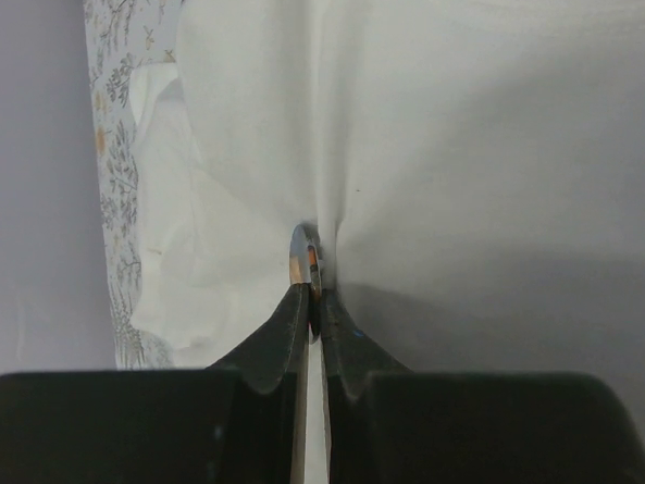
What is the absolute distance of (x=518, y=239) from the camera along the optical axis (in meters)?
0.101

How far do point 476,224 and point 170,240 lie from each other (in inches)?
8.23

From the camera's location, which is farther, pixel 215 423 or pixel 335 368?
pixel 335 368

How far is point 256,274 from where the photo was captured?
0.200 meters

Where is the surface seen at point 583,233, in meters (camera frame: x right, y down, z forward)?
(0.054, -0.002, 0.088)

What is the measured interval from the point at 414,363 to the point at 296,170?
0.084 metres

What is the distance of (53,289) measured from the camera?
1.601 feet

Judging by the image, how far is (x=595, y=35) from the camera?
0.271ft

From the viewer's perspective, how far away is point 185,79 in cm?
21.4

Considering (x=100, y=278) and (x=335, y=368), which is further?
(x=100, y=278)

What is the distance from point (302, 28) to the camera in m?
0.152

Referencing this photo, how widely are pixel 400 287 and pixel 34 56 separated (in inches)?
19.80

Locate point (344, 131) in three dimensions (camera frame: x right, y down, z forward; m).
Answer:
(0.007, -0.037, 0.144)

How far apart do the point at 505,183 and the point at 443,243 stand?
0.025 meters

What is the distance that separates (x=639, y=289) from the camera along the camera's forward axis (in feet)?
0.266

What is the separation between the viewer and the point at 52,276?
485 millimetres

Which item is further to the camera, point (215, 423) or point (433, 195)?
point (433, 195)

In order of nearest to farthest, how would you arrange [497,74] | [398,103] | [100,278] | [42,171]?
[497,74]
[398,103]
[42,171]
[100,278]

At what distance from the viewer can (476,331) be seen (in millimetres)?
115

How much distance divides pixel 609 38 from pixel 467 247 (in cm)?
5.4

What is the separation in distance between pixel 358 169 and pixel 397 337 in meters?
0.057

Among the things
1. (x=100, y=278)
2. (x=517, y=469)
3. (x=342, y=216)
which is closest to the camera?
(x=517, y=469)

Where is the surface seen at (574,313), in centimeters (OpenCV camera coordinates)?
(5.4, 1.5, 9.1)
